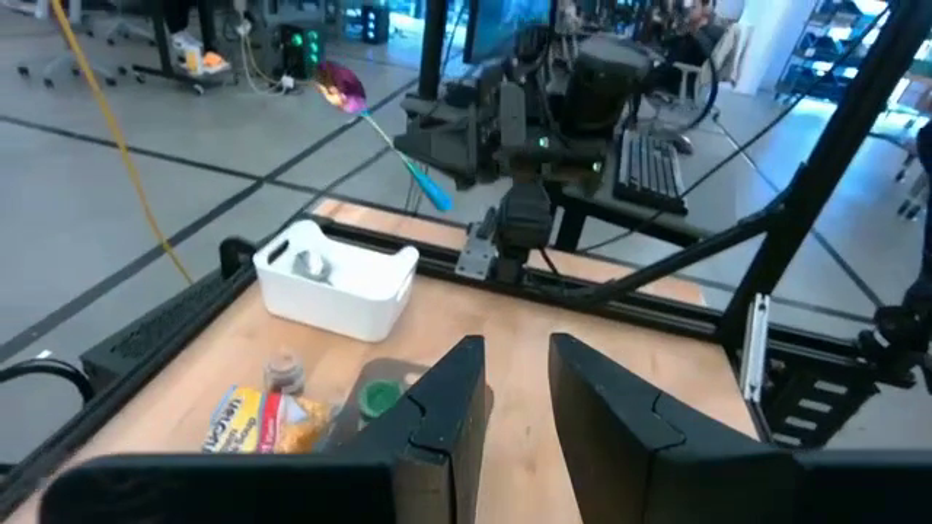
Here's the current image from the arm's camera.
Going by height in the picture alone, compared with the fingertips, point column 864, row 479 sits lower.
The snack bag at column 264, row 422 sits 41.3 centimetres from the gripper's fingertips.
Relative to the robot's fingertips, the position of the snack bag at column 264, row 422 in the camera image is lower.
